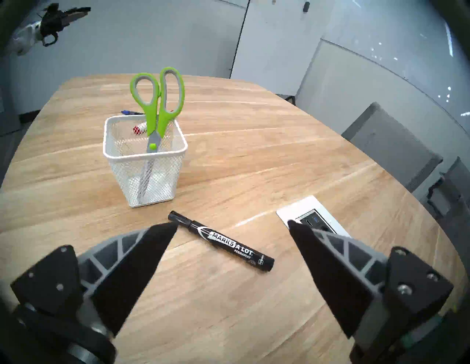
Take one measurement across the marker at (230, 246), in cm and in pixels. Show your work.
Real size ~ 16.5 cm
Edges: (168, 216), (272, 267)
Size in the image = sqrt((272 - 168)**2 + (267 - 216)**2) = 116 px
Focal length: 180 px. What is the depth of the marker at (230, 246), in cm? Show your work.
Depth = focal length * real size / size in the image = 180 * 16.5 / 116 = 25.6 cm
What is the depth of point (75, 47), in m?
1.202
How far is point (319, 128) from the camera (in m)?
0.721
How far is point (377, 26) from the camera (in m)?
1.515
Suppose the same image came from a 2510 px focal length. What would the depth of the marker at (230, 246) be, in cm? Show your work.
Depth = focal length * real size / size in the image = 2510 * 16.5 / 116 = 357.0 cm
